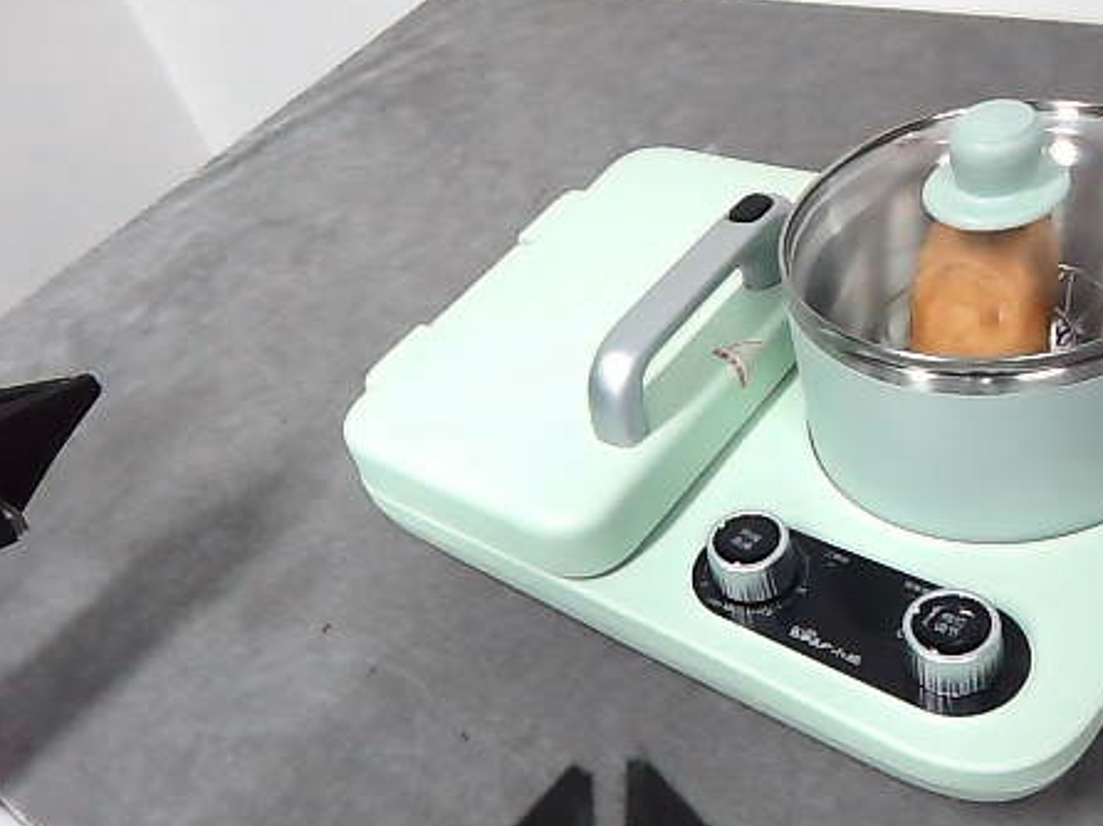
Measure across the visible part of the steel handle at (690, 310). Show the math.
Actual span ≈ 13.2 cm
Edges: (591, 425), (785, 200)
Span in pixels = sqrt((785 - 591)^2 + (425 - 200)^2) = 297 px
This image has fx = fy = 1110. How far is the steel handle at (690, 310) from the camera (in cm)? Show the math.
Depth = focal length * actual span / span in pixels = 1110 * 13.2 / 297 = 49.3 cm
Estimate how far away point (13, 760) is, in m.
0.550
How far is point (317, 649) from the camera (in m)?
0.549
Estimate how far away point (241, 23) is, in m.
1.357
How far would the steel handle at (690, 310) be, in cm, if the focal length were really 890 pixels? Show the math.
Depth = focal length * actual span / span in pixels = 890 * 13.2 / 297 = 39.6 cm
